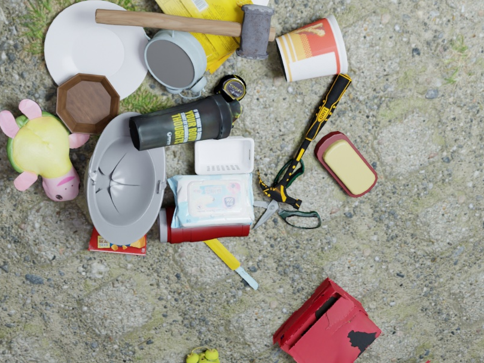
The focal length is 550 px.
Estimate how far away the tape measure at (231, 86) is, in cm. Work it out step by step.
Opposite edges: (213, 90), (246, 89)
Real span parallel to the image plane ≈ 6.9 cm
Span in the image = √((246 − 213)² + (90 − 89)²) = 33 px
Depth = focal length × real span / span in the image = 550 × 6.9 / 33 = 115.0 cm
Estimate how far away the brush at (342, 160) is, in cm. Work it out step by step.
Opposite edges: (322, 137), (369, 191)
Real span parallel to the image plane ≈ 16.5 cm
Span in the image = √((369 − 322)² + (191 − 137)²) = 72 px
Depth = focal length × real span / span in the image = 550 × 16.5 / 72 = 126.0 cm
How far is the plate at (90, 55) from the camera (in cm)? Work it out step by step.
Opposite edges: (44, 42), (148, 42)
Real span parallel to the image plane ≈ 21.1 cm
Span in the image = 148 − 44 = 104 px
Depth = focal length × real span / span in the image = 550 × 21.1 / 104 = 111.6 cm
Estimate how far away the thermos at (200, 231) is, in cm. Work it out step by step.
Opposite edges: (158, 225), (249, 225)
Real span parallel to the image plane ≈ 20.3 cm
Span in the image = 249 − 158 = 91 px
Depth = focal length × real span / span in the image = 550 × 20.3 / 91 = 122.7 cm
